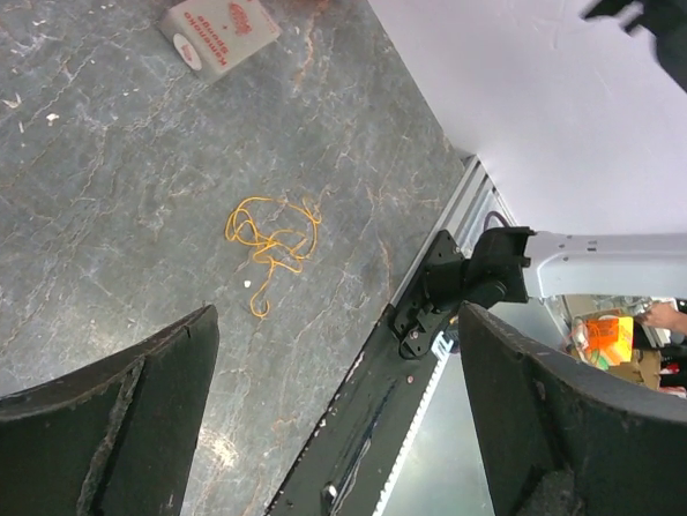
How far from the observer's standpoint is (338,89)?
1.886ft

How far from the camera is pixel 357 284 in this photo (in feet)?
1.73

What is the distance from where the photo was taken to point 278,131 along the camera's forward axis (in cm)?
49.0

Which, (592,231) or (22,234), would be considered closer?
(22,234)

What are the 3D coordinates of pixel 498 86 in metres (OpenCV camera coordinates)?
(0.241, -0.268, 0.701)

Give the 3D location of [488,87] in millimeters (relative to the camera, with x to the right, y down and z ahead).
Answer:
(229, -269, 707)

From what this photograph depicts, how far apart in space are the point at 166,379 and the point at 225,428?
1.007 feet

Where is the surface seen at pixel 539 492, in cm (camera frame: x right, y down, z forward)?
(3.8, 4.6, 8.8)

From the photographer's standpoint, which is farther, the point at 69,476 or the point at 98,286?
the point at 98,286

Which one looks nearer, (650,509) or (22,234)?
(650,509)

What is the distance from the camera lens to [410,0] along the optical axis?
0.67m

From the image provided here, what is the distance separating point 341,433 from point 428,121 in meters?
0.49

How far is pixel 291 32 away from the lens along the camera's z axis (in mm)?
535

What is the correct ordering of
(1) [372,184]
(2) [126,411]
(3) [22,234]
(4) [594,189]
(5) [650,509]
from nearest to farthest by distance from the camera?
(5) [650,509], (2) [126,411], (3) [22,234], (1) [372,184], (4) [594,189]

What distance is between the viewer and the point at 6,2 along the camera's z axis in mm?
329

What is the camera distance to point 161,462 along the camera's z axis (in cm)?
10.1

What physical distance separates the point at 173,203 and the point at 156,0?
198mm

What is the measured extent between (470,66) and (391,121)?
0.567 ft

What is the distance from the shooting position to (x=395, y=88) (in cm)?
66.8

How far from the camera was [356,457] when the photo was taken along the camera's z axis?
47.0cm

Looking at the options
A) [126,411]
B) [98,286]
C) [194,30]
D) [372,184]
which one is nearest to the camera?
[126,411]

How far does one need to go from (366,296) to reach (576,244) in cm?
23.6

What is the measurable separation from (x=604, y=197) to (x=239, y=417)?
69.5 centimetres
